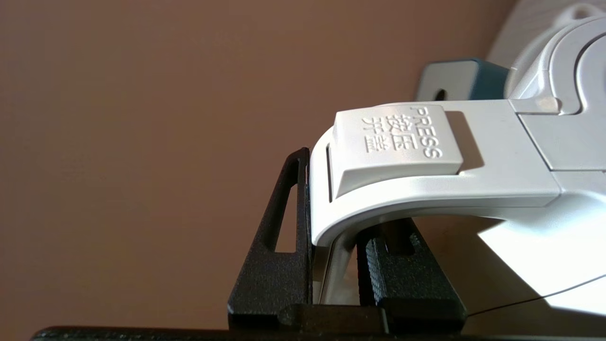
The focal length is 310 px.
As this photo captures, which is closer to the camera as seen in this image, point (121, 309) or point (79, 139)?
point (79, 139)

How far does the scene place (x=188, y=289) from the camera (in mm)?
510

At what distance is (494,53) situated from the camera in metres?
0.475

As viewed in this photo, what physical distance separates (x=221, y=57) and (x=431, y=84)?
296mm

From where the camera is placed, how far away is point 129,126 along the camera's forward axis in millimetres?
424

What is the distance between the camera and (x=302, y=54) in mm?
436

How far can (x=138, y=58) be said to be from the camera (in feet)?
1.323

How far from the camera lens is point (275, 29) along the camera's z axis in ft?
1.387

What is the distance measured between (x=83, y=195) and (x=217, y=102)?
23.5cm

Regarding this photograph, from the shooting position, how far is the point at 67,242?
1.499ft

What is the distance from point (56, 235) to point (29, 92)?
0.204m

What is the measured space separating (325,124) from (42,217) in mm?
432

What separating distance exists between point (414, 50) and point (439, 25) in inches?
2.02

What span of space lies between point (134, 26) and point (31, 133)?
7.89 inches

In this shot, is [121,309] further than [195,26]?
Yes

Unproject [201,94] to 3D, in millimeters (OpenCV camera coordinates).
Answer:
(-141, -113, 429)

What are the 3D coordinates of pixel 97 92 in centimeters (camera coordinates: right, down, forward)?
(-27.2, -11.0, 40.6)

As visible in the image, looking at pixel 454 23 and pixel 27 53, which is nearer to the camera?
pixel 27 53

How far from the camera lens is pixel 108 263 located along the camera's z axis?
0.474m

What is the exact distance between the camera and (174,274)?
1.632ft

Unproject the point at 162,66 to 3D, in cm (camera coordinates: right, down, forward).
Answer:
(-18.8, -14.5, 41.1)
